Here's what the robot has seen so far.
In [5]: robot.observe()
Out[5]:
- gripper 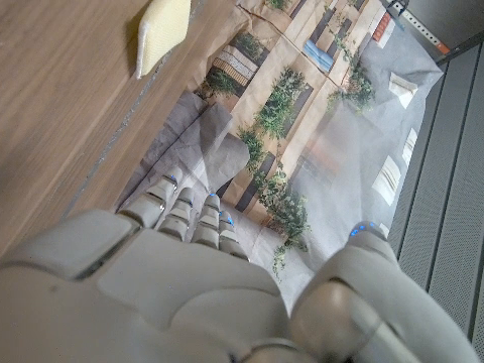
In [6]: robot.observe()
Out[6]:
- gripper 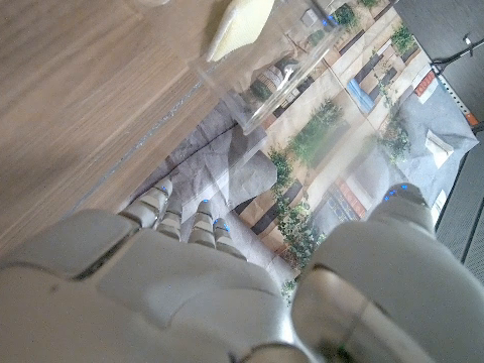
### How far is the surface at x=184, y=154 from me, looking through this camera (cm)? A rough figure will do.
60

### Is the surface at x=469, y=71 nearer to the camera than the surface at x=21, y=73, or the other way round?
surface at x=21, y=73

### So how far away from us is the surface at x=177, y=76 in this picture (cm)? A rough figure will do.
26

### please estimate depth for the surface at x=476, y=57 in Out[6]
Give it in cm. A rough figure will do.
178

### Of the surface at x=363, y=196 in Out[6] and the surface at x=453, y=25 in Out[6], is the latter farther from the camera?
yes

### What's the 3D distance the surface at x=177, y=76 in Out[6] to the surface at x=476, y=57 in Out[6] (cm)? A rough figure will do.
241

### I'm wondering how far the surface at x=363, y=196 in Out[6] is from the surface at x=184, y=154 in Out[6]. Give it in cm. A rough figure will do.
59

